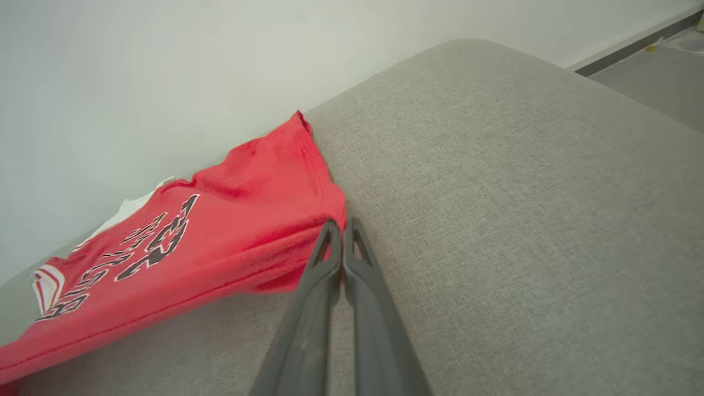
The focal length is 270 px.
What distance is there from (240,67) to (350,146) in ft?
1.077

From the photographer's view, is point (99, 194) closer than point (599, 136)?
No

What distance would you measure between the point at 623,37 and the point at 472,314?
0.894m

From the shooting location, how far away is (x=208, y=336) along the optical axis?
0.686ft

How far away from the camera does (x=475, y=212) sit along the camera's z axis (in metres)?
0.203

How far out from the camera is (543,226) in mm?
182

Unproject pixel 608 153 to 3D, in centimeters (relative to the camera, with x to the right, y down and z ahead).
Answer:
(19.7, -5.0, 20.0)

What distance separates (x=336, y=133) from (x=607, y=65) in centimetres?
80.4

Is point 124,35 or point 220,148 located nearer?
point 124,35

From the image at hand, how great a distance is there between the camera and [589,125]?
22.1 cm

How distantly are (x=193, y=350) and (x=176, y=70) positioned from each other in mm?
473

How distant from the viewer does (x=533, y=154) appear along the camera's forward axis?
21.9 centimetres

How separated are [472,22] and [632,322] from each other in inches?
23.05

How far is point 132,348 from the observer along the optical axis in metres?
0.225

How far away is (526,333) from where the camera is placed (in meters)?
0.153

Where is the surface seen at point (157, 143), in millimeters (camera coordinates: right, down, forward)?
(-388, -149, 528)

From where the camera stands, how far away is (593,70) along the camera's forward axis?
0.656 m

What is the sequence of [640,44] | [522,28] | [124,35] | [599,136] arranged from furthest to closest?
[640,44] > [522,28] > [124,35] > [599,136]

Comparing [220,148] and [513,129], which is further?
[220,148]

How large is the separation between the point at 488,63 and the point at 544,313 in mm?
304

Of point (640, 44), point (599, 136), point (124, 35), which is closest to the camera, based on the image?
point (599, 136)

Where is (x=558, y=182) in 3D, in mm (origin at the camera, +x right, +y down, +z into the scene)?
(154, -26, 198)

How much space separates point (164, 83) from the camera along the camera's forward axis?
46.3 cm
